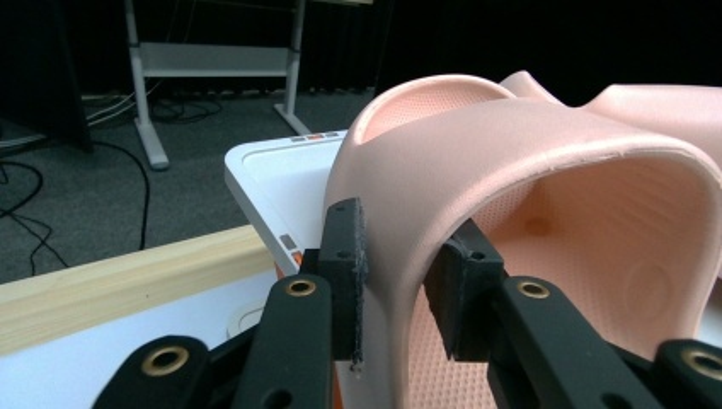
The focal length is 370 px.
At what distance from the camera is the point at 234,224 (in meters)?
1.40

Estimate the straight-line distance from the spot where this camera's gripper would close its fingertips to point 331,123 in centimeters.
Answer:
219.5

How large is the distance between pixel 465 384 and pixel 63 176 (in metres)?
1.74

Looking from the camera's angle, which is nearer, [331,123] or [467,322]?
[467,322]

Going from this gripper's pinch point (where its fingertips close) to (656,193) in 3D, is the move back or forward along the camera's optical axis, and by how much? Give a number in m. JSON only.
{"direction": "forward", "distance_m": 0.020}

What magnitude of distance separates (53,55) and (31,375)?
1.27 metres

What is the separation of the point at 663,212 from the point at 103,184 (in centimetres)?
168.5

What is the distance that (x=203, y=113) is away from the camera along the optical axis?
1.99 meters

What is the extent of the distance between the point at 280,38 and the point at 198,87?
0.55m

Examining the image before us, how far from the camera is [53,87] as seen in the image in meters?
1.21

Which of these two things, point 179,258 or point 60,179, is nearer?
point 179,258

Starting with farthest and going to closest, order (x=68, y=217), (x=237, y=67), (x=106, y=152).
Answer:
(x=237, y=67), (x=106, y=152), (x=68, y=217)

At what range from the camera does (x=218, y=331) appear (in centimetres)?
31.0

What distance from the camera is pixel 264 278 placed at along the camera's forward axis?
0.36 m

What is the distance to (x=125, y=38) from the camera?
1.61 m

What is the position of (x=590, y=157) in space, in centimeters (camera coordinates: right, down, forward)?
(5.2, -1.1, 8.4)

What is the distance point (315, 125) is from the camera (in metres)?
2.19

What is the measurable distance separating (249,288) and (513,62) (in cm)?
140.0

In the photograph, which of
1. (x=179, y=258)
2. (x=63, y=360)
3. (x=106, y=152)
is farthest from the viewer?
(x=106, y=152)

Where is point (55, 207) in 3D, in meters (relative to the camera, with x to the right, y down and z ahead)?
(-1.064, 0.007, 1.276)

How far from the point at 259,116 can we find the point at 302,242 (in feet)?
6.82

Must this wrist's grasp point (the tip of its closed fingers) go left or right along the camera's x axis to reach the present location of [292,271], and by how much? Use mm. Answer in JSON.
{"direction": "left", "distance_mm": 39}

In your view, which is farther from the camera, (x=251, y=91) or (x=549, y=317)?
(x=251, y=91)

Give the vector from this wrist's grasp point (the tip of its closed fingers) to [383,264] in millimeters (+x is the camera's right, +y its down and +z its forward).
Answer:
(-4, 7, -26)

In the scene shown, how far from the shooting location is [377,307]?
0.09 meters

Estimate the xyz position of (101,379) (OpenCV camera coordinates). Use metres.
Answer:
(-0.186, 0.125, 0.263)

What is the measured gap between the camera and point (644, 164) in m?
0.13
